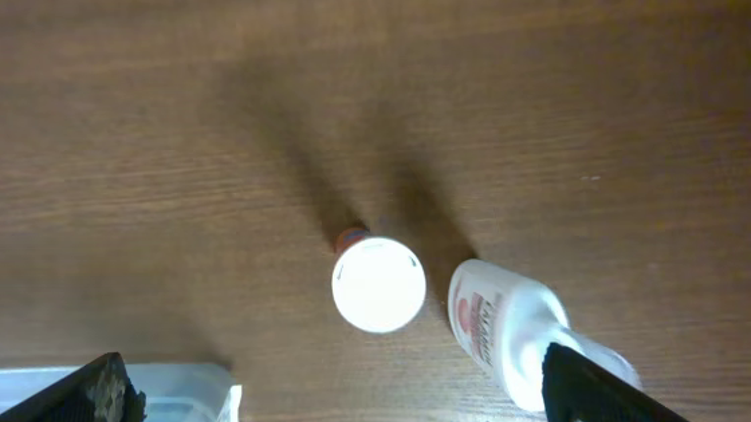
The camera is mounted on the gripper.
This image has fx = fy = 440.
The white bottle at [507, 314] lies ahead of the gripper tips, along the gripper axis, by 9 cm.
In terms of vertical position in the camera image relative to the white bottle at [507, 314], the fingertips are further down.
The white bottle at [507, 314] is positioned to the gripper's right.
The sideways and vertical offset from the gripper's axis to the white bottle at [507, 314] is 9 cm to the right and 5 cm down.
